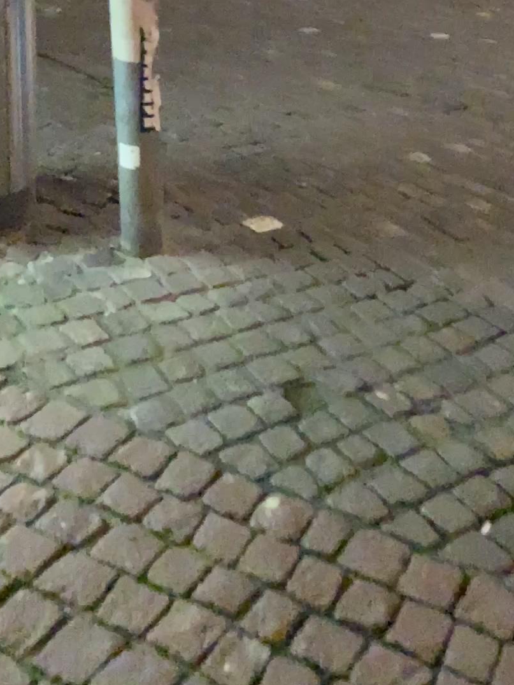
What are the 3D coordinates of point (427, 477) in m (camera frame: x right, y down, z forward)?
(0.34, 0.27, 2.00)

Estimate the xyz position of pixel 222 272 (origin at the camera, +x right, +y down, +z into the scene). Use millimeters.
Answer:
(-92, -189, 2694)

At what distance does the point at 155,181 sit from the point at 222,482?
1390 millimetres

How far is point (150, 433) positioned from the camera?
2060 mm

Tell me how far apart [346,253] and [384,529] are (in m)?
1.17

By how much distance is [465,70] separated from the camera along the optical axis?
455 centimetres

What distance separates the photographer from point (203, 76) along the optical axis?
4.25m

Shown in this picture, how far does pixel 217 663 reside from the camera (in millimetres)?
1580

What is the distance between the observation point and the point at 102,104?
12.7 ft

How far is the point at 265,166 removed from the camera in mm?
3387

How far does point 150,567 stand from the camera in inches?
68.6

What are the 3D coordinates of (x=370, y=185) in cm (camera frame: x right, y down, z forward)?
(38, -52, 331)

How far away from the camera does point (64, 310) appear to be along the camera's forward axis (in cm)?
245

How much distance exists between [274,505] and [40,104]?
2.39m

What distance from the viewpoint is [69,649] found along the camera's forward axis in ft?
5.21
